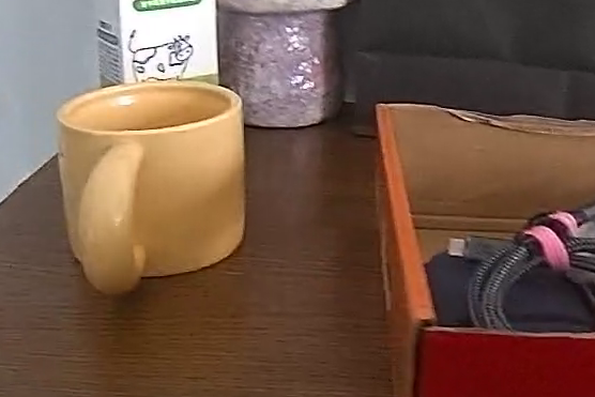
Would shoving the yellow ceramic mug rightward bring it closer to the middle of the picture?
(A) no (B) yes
(B)
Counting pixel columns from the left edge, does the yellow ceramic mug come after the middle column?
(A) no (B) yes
(A)
